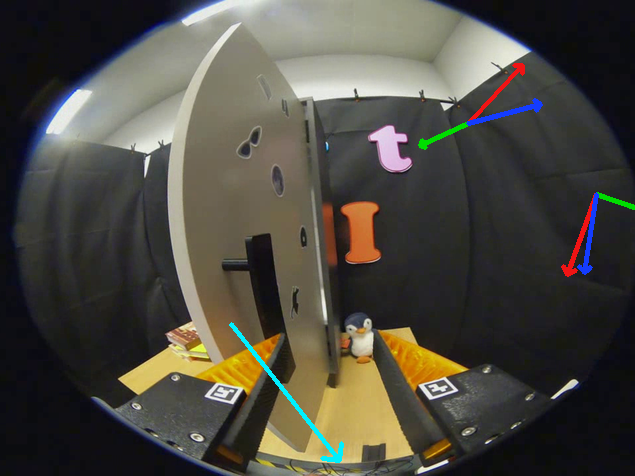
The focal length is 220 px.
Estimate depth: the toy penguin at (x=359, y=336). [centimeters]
67.2 centimetres
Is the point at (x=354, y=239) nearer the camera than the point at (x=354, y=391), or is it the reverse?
The point at (x=354, y=391)
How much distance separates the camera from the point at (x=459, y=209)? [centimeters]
84.0 centimetres
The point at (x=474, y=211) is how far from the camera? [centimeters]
82.0 centimetres
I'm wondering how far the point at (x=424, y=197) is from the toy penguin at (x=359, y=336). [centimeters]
71.5 centimetres
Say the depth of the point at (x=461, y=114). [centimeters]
73.4 centimetres
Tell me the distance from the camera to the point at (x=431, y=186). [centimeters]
85.2 centimetres
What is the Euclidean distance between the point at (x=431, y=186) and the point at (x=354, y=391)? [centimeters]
96.3 centimetres
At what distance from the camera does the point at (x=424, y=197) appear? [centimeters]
86.4 centimetres
